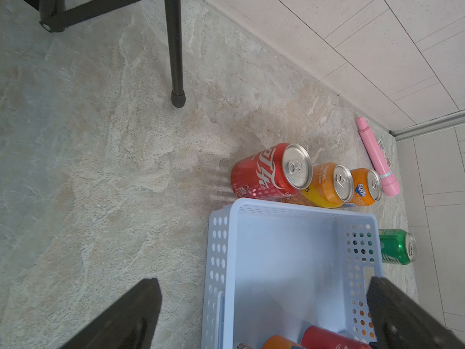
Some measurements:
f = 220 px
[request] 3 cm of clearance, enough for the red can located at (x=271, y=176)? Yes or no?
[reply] no
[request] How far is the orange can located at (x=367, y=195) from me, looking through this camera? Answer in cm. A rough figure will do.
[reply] The orange can located at (x=367, y=195) sits about 38 cm away.
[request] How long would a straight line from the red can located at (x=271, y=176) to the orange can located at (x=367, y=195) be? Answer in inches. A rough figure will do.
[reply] Just about 8 in.
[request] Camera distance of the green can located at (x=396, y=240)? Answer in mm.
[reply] About 433 mm.
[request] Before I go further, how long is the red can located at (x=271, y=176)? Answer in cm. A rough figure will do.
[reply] It comes to about 11 cm.
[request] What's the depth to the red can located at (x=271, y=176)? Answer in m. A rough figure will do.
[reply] The red can located at (x=271, y=176) sits about 0.27 m away.
